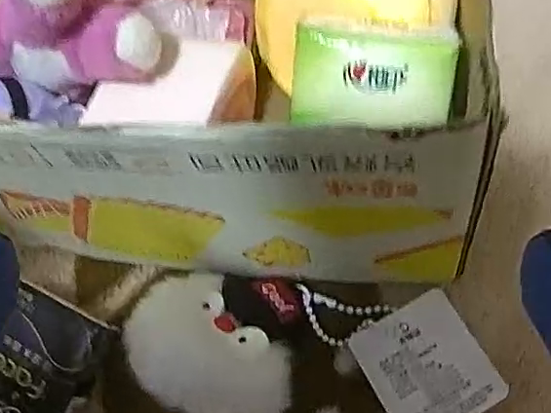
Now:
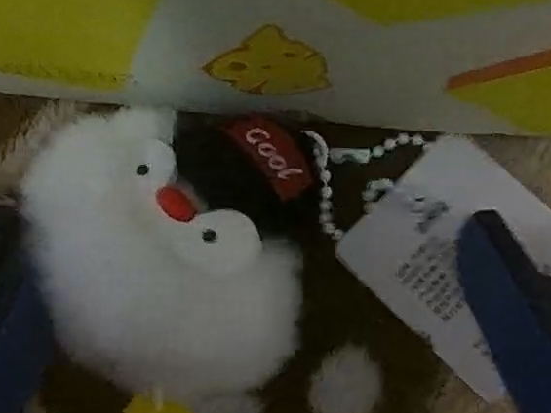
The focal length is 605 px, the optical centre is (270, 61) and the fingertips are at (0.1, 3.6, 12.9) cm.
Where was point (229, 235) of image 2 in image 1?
[253, 340]
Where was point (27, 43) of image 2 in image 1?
[136, 239]
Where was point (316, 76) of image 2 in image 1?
[303, 257]
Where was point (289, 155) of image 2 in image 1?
[287, 298]
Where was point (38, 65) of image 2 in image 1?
[138, 248]
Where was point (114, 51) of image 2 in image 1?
[192, 245]
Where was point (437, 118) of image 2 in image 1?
[373, 276]
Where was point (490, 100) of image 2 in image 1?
[400, 267]
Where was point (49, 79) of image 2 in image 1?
[142, 255]
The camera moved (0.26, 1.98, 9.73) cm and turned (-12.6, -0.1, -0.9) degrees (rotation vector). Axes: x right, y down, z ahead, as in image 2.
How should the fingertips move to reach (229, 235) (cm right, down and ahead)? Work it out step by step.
Match in image 1: (253, 340)
Lens distortion: too large to triangulate
Estimated depth ≈ 11.4 cm
Right of the camera = (x - centre x) · depth / focal length = (229 - 270) · 11.4 / 605 = -0.8 cm
Down from the camera = (y - centre y) · depth / focal length = (235 - 61) · 11.4 / 605 = 3.3 cm
From the fingertips = (right, down, depth) - fingertips = (-0.8, 3.3, 11.4) - (0.1, 3.6, 12.9) = (-0.9, -0.3, -1.5) cm
Is that point where the fingertips would close? yes
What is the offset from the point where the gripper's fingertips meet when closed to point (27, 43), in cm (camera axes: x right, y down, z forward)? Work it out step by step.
Match in image 1: (136, 239)
Lens distortion: large, but it mostly cancels out here
Without the rotation = (136, 239) rotated by (12.6, 0.1, 0.9) degrees = (141, 99)
Parallax in x = 141 - 27 = 114 px
Pixels from centre = 141 - 270 = -129 px
Depth = (focal length · move right - pixels from centre · move ahead) / parallax = (605 · 0.26 - (-129) · 9.73) / 114 = (157.3 - (-1255.17)) / 114 = 1412.47 / 114 = 12.4 cm
Right of the camera ≈ -5.3 cm
Down from the camera ≈ -0.4 cm
From the fingertips = (right, down, depth) - fingertips = (-5.3, -0.4, 12.4) - (0.1, 3.6, 12.9) = (-5.4, -4.0, -0.5) cm
Is that point where the fingertips would close? no
